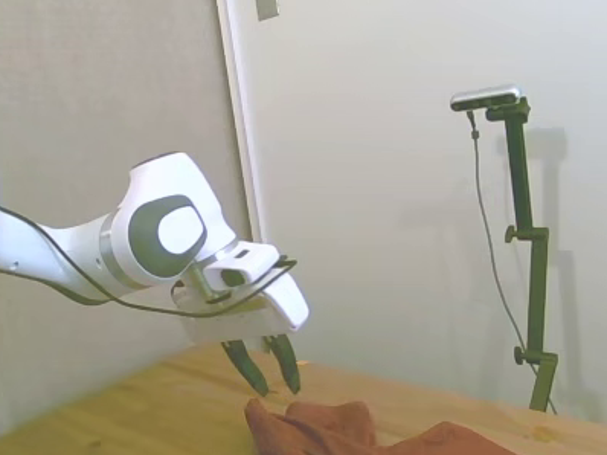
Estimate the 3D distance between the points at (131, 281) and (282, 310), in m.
0.179
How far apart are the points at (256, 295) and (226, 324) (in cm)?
8.2
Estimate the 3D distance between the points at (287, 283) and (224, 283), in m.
0.076
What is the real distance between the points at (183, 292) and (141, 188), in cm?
19.5
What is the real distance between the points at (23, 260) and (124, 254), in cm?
10.6
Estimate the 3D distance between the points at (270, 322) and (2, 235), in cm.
31.8
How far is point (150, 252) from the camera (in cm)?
64.6
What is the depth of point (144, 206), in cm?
65.7
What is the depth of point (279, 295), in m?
0.727
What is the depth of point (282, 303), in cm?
72.8
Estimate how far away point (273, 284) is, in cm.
72.8
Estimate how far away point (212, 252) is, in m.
0.740
